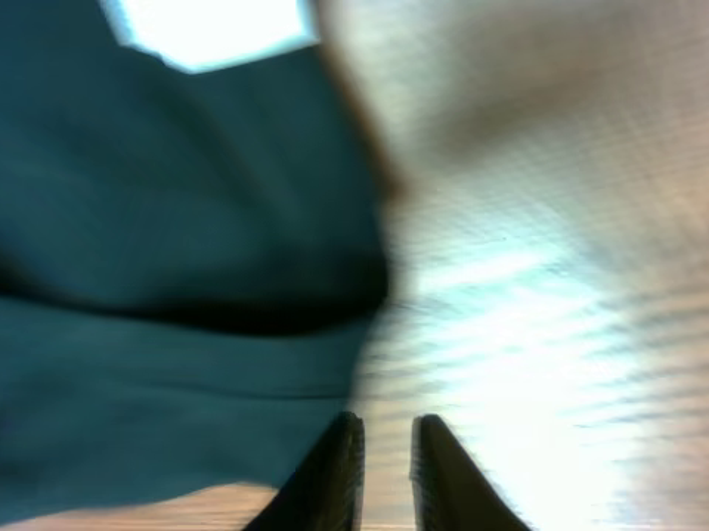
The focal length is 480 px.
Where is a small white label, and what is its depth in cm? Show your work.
Pixel: (207, 36)
Edge pixels: (115, 36), (316, 36)
Apparent size = 316 - 115 = 201 px
Physical size ≈ 5.3 cm
Distance = focal length * physical size / apparent size = 480 * 5.3 / 201 = 12.7 cm
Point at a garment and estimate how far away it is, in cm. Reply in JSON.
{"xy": [151, 267], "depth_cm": 15.4}
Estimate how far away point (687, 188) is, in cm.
12.2
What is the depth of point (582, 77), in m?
0.12
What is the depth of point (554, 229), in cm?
13.4
